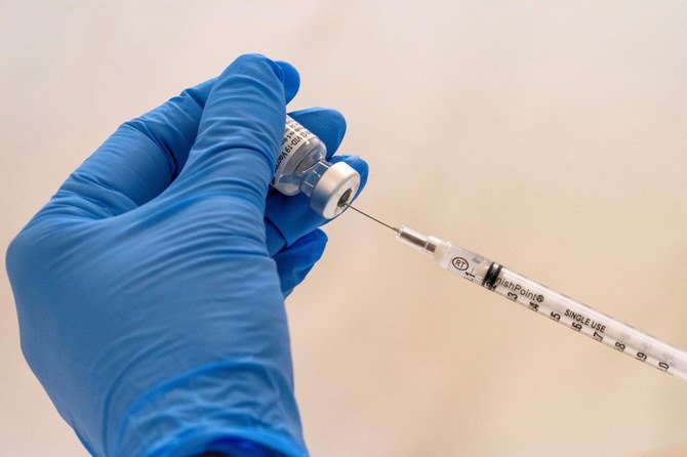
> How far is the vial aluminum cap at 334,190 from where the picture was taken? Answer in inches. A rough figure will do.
8 in
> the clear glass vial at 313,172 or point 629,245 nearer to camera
The clear glass vial at 313,172
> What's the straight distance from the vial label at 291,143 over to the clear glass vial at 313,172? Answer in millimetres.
9 mm
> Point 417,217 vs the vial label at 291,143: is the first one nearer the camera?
No
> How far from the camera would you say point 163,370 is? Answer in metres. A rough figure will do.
0.15 m
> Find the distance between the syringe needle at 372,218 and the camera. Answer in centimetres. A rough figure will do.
21 cm
